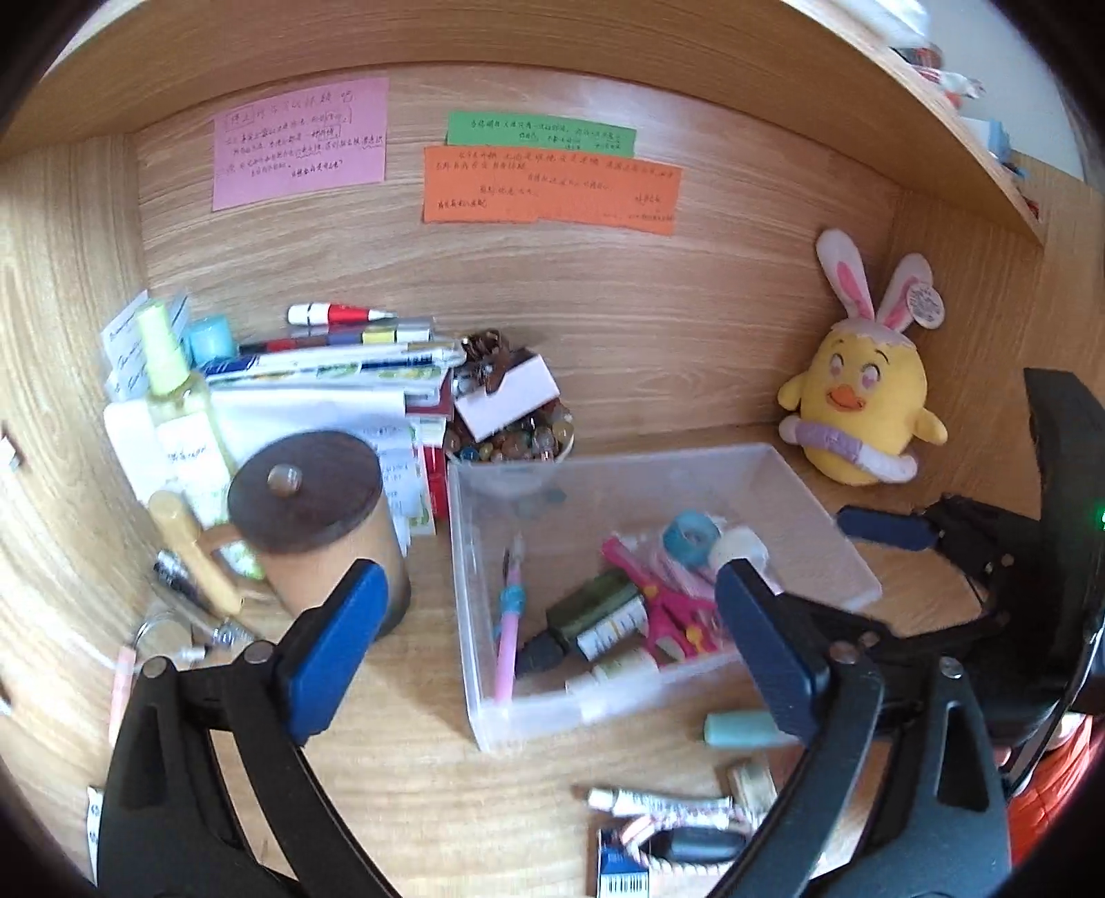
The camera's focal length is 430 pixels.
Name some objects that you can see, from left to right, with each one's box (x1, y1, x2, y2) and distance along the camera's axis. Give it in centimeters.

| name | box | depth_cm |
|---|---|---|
| wooden mug with lid | [219, 431, 411, 636] | 17.7 |
| orange sticky note | [424, 146, 682, 235] | 26.8 |
| green sticky note | [447, 111, 636, 157] | 23.9 |
| clear plastic bin | [448, 443, 881, 750] | 32.2 |
| pink pen | [494, 534, 526, 703] | 25.0 |
| dark green bottle | [516, 569, 646, 676] | 22.0 |
| pink scissors | [601, 536, 720, 660] | 23.4 |
| blue tape roll | [662, 510, 720, 569] | 26.8 |
| yellow plush toy | [778, 230, 948, 486] | 33.9 |

